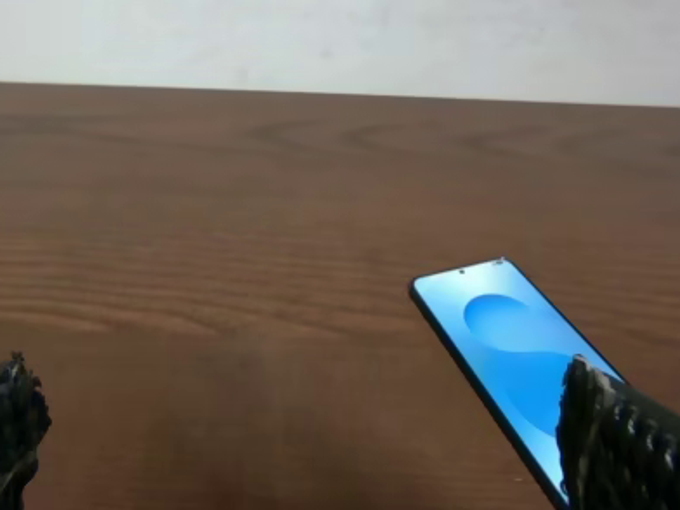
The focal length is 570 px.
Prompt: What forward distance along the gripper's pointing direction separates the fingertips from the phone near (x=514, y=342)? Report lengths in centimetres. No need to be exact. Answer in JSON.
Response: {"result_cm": 18}

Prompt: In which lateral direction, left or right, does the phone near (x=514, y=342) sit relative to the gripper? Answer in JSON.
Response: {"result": "right"}

